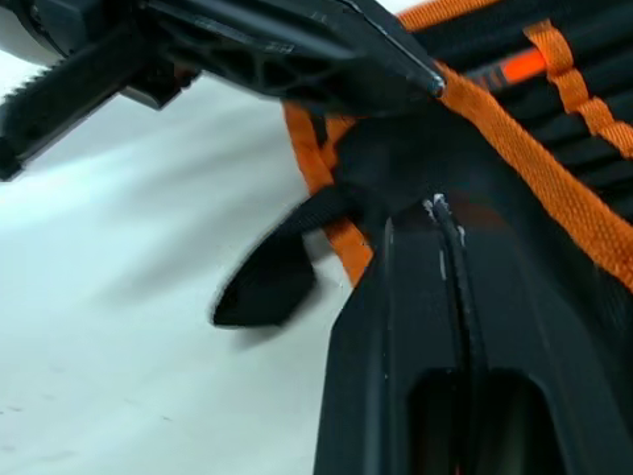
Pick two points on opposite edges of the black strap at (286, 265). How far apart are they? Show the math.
Actual size ≈ 5.5 cm
Edge pixels: (237, 327), (349, 186)
Size in the image = √((349 − 237)² + (327 − 186)²) = 180 px
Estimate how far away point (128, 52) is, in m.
0.123
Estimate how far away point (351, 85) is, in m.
0.119
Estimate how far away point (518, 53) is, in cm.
18.4
